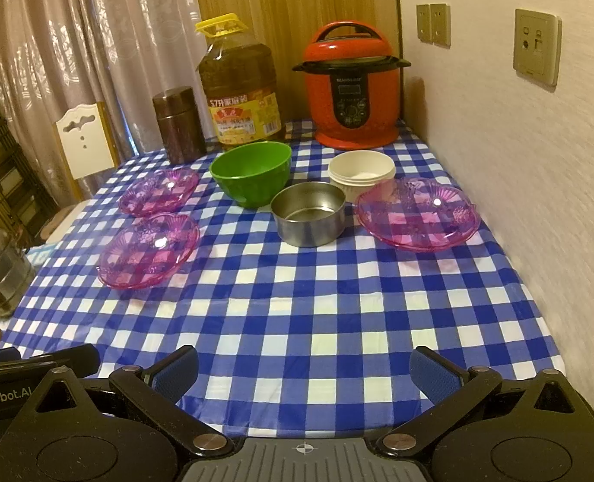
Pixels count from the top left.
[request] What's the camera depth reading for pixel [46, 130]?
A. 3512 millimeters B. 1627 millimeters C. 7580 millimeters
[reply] B. 1627 millimeters
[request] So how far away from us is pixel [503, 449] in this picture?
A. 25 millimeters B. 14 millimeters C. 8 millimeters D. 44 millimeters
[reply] D. 44 millimeters
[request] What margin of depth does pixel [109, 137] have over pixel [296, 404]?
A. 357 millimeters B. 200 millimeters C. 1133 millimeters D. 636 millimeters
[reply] C. 1133 millimeters
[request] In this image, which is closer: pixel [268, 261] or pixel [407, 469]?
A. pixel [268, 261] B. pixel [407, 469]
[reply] B. pixel [407, 469]
